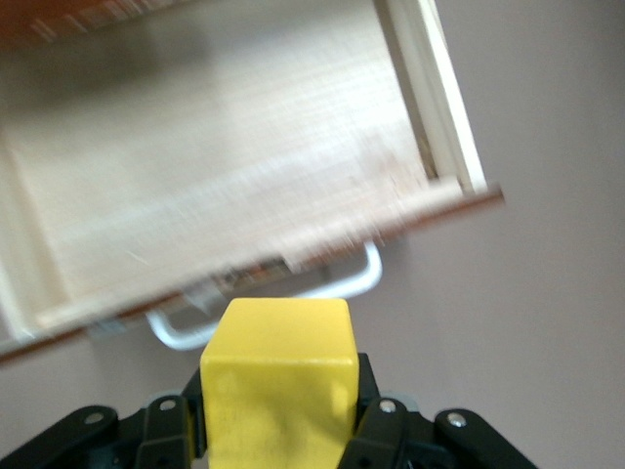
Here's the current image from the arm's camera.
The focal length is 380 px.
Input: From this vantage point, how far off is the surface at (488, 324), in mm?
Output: The camera sees the surface at (488, 324) at a depth of 418 millimeters.
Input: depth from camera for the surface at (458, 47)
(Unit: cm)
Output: From the lens, the surface at (458, 47) is about 41.6 centimeters away.
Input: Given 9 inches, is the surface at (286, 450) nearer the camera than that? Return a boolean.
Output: True
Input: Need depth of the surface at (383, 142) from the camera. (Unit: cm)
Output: The surface at (383, 142) is at a depth of 29.4 centimeters.
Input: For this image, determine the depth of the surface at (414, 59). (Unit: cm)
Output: The distance from the camera to the surface at (414, 59) is 27.9 centimeters.
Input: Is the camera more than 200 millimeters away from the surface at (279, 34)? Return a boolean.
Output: True
